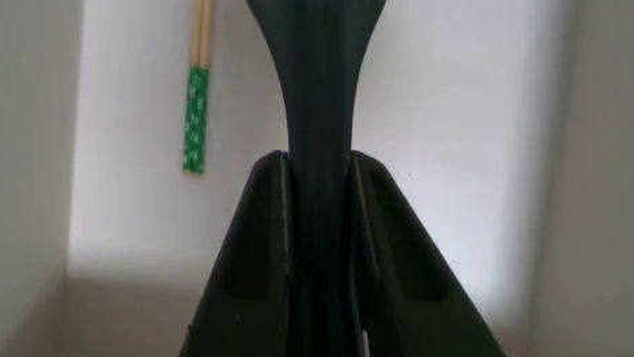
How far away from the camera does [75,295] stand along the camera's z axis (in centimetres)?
28.3

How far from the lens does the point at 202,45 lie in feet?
0.827

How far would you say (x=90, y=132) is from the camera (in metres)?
0.262

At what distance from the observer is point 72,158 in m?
0.262

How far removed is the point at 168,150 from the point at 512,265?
224 mm

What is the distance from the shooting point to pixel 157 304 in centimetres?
28.4

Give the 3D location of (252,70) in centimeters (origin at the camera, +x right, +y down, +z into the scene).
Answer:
(-3.8, -6.3, 25.7)

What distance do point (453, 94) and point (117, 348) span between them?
26.9 cm

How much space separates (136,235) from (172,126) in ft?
0.242

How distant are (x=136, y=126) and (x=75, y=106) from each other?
38 mm

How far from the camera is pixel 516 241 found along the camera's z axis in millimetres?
282

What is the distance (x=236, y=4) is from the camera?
249 mm

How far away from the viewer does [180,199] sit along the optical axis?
27.0 cm

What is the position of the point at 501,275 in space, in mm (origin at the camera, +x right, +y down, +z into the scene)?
(115, 61, 286)

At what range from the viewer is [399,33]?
259 millimetres

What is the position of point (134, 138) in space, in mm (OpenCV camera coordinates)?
(-112, -24, 263)

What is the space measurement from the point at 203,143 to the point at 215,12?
7.6 centimetres

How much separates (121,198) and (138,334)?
3.66 inches
